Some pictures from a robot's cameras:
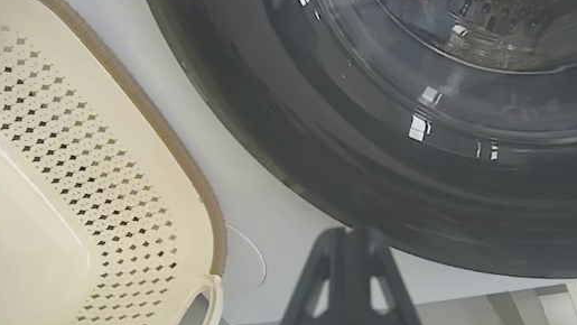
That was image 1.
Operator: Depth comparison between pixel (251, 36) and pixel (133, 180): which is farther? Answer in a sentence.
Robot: Of the pair pixel (251, 36) and pixel (133, 180), the one farther out is pixel (133, 180).
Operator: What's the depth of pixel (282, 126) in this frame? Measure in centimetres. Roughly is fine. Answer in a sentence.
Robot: The estimated depth of pixel (282, 126) from the camera is 41 cm.
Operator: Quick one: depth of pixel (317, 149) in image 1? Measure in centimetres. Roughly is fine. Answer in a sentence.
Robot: The distance between the lens and pixel (317, 149) in image 1 is 41 cm.
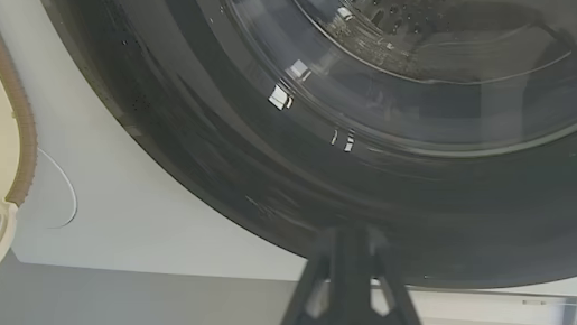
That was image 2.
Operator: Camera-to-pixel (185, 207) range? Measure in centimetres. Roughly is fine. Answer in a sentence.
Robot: The camera sees pixel (185, 207) at a depth of 48 cm.
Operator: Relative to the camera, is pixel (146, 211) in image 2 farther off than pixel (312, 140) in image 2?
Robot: Yep.
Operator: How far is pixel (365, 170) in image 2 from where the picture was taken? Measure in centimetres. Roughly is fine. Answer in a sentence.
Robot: The range from the camera to pixel (365, 170) in image 2 is 37 cm.
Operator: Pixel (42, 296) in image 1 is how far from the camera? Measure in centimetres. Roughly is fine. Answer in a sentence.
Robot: Looking through the camera, pixel (42, 296) in image 1 is about 46 cm away.
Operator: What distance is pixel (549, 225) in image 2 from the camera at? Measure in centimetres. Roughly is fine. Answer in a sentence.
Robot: As far as I can tell, pixel (549, 225) in image 2 is 34 cm from the camera.
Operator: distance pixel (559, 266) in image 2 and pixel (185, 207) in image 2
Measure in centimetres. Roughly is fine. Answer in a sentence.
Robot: The estimated distance from pixel (185, 207) in image 2 to pixel (559, 266) in image 2 is 29 cm.
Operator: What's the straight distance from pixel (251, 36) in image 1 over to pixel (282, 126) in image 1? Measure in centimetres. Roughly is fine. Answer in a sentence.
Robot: As the crow flies, pixel (251, 36) in image 1 to pixel (282, 126) in image 1 is 7 cm.
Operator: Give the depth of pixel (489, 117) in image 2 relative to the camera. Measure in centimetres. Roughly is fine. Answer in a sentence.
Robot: Relative to the camera, pixel (489, 117) in image 2 sits at a depth of 35 cm.
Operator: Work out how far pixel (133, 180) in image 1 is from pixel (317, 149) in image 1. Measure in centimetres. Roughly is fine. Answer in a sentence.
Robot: Between pixel (133, 180) in image 1 and pixel (317, 149) in image 1, the distance is 17 cm.
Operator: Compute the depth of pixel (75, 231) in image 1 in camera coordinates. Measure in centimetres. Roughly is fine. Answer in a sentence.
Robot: In camera coordinates, pixel (75, 231) in image 1 has a depth of 51 cm.
